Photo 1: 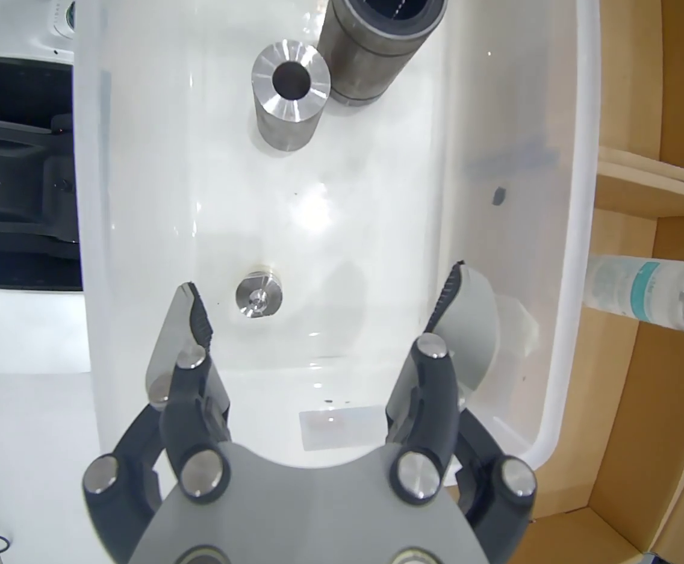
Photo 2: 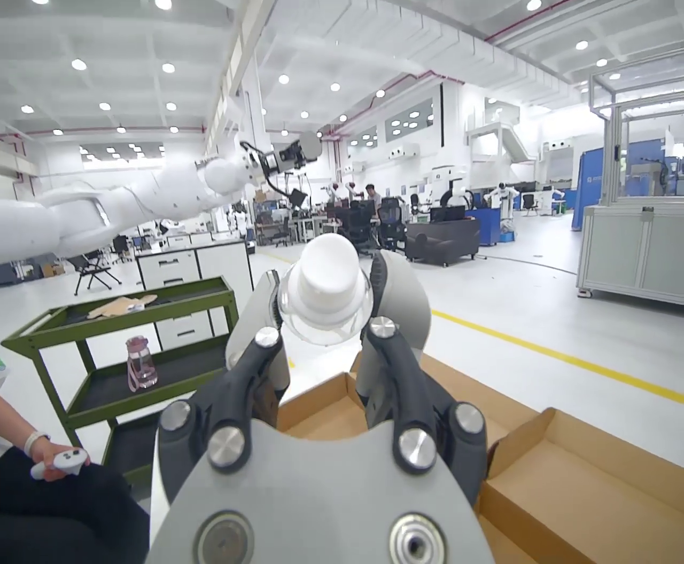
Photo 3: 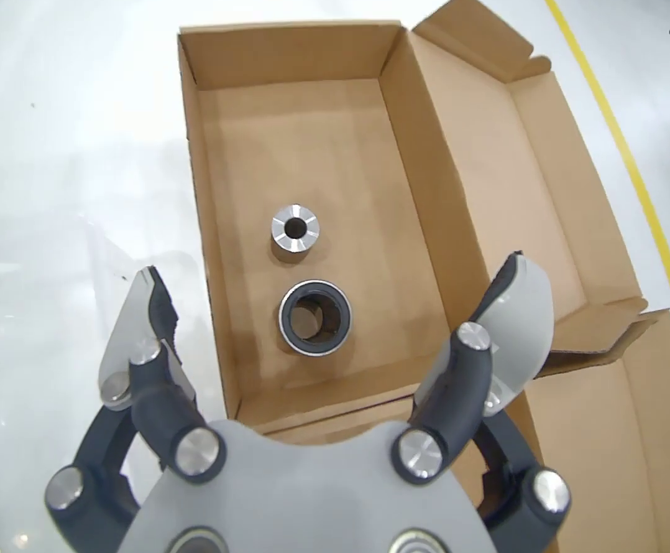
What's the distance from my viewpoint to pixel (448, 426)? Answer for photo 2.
I'd estimate 6.6 centimetres.
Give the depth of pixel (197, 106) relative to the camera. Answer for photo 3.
It's roughly 26.0 centimetres from the lens.
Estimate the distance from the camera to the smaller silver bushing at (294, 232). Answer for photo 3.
23.9 centimetres, roughly.
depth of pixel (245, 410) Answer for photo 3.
About 21.9 centimetres from the camera.
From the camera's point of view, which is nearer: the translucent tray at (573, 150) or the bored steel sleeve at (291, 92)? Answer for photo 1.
The translucent tray, by the look of it.
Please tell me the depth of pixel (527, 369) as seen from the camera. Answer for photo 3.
The depth is 8.6 centimetres.
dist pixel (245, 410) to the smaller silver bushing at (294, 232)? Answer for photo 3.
The distance is about 13.8 centimetres.
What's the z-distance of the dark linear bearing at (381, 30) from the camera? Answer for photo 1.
The camera is 11.9 centimetres from the dark linear bearing at (381, 30).
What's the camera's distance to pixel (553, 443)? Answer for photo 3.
Somewhere near 22.9 centimetres.
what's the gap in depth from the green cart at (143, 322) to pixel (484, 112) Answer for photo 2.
473.4 centimetres more distance.
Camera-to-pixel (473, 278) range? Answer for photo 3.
25.0 centimetres, roughly.
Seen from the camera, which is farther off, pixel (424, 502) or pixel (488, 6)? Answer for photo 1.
Pixel (488, 6) is farther.
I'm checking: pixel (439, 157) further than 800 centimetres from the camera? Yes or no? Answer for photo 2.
no
